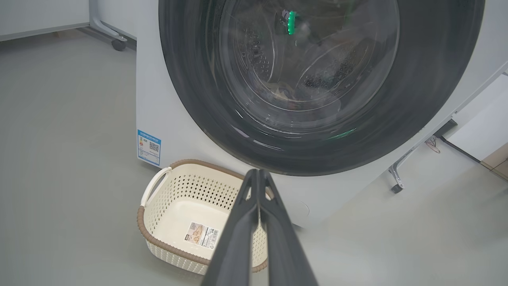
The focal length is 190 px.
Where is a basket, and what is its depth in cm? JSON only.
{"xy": [174, 203], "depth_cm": 50.3}
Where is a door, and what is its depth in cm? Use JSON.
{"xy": [428, 99], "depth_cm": 29.5}
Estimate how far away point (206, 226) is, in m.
0.502
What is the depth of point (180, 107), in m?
0.440
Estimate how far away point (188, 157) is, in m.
0.523
